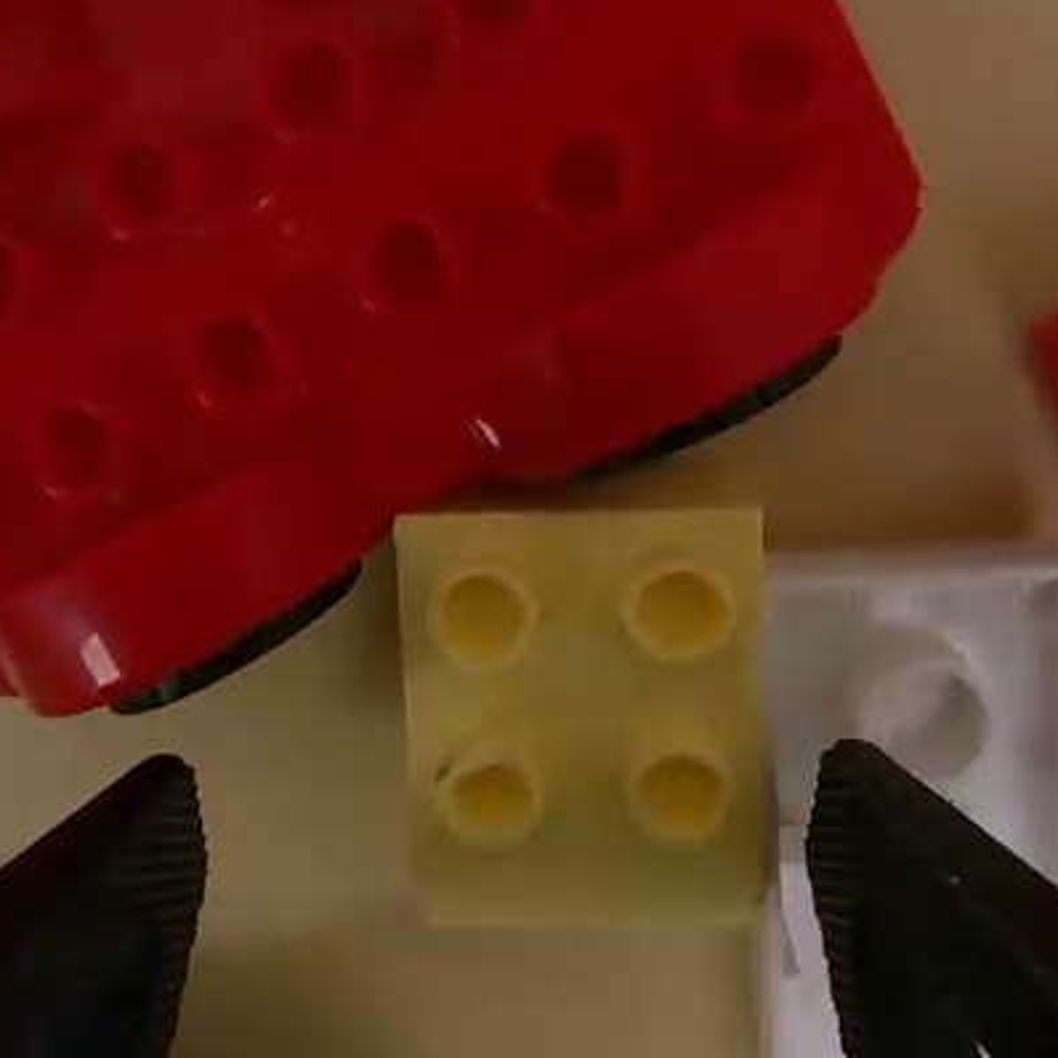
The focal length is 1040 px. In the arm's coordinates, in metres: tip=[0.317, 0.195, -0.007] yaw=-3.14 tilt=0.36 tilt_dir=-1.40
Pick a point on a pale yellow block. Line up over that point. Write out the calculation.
Pale yellow block: pixel (583, 713)
Going straight down, the gripper lands at: (509, 806)
Offset right in the image ≈ 0.007 m
Offset up in the image ≈ 0.010 m
Image right, in the arm's axes = (cos(yaw), sin(yaw)) = (cos(-3.14), sin(-3.14)) = (-1.000, -0.002)
Image up, in the arm's axes = (-sin(yaw), cos(yaw)) = (0.002, -1.000)
Move = offset right · image right + offset up · image up = 0.007 · (-1.000, -0.002) + 0.010 · (0.002, -1.000) = (-0.007, -0.010) m
New position = tip + move = (0.317, 0.195) + (-0.007, -0.010) = (0.310, 0.185) m
Length of the move = √((-0.007)² + (-0.010)²) = 0.012 m
Lined up already (within 0.02 m)? 0.012 < 0.02, so yes
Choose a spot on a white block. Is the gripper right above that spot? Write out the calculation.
White block: pixel (963, 660)
Going straight down, the gripper lands at: (509, 806)
Offset right in the image ≈ 0.044 m
Offset up in the image ≈ 0.010 m
Image right, in the arm's axes = (cos(yaw), sin(yaw)) = (cos(-3.14), sin(-3.14)) = (-1.000, -0.002)
Image up, in the arm's axes = (-sin(yaw), cos(yaw)) = (0.002, -1.000)
Move = offset right · image right + offset up · image up = 0.044 · (-1.000, -0.002) + 0.010 · (0.002, -1.000) = (-0.044, -0.010) m
New position = tip + move = (0.317, 0.195) + (-0.044, -0.010) = (0.273, 0.185) m
Length of the move = √((-0.044)² + (-0.010)²) = 0.045 m
Lined up (within 0.02 m)? 0.045 ≥ 0.02, so no
